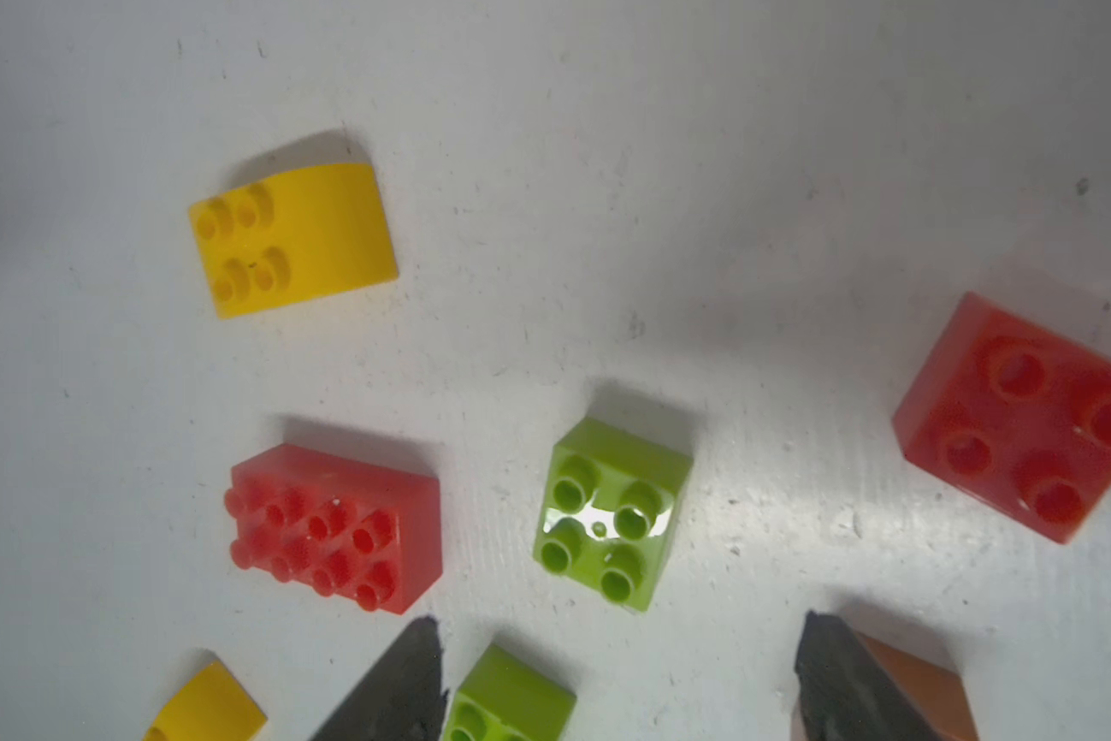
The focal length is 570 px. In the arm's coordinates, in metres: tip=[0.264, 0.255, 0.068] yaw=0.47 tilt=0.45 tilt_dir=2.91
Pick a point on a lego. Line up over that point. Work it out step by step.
Lego: pixel (610, 515)
Where the gripper would land: (663, 510)
Gap right in the picture ≈ -0.013 m
Gap up in the picture ≈ -0.003 m
Picture right, in the arm's axes = (cos(yaw), sin(yaw)) = (cos(0.47), sin(0.47)) = (0.892, 0.453)
Picture up, in the arm's axes = (-sin(yaw), cos(yaw)) = (-0.453, 0.892)
Move = gap right × picture right + gap up × picture up = -0.013 × (0.892, 0.453) + (-0.003) × (-0.453, 0.892) = (-0.010, -0.009) m
New position = tip + move = (0.264, 0.255) + (-0.010, -0.009) = (0.254, 0.246) m
Distance to move = √((-0.010)² + (-0.009)²) = 0.013 m
Lined up already (within 0.02 m)? 0.013 < 0.02, so yes
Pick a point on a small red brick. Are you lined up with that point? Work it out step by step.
Small red brick: pixel (1031, 416)
Where the gripper would land: (663, 510)
Gap right in the picture ≈ 0.065 m
Gap up in the picture ≈ 0.032 m
Picture right, in the arm's axes = (cos(yaw), sin(yaw)) = (cos(0.47), sin(0.47)) = (0.892, 0.453)
Picture up, in the arm's axes = (-sin(yaw), cos(yaw)) = (-0.453, 0.892)
Move = gap right × picture right + gap up × picture up = 0.065 × (0.892, 0.453) + 0.032 × (-0.453, 0.892) = (0.043, 0.058) m
New position = tip + move = (0.264, 0.255) + (0.043, 0.058) = (0.307, 0.313) m
Distance to move = √(0.043² + 0.058²) = 0.072 m
Lined up (within 0.02 m)? 0.072 ≥ 0.02, so no
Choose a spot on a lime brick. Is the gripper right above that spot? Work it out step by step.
Lime brick: pixel (501, 727)
Where the gripper would land: (663, 510)
Gap right in the picture ≈ -0.044 m
Gap up in the picture ≈ -0.071 m
Picture right, in the arm's axes = (cos(yaw), sin(yaw)) = (cos(0.47), sin(0.47)) = (0.892, 0.453)
Picture up, in the arm's axes = (-sin(yaw), cos(yaw)) = (-0.453, 0.892)
Move = gap right × picture right + gap up × picture up = -0.044 × (0.892, 0.453) + (-0.071) × (-0.453, 0.892) = (-0.007, -0.083) m
New position = tip + move = (0.264, 0.255) + (-0.007, -0.083) = (0.257, 0.172) m
Distance to move = √((-0.007)² + (-0.083)²) = 0.083 m
Lined up (within 0.02 m)? 0.083 ≥ 0.02, so no
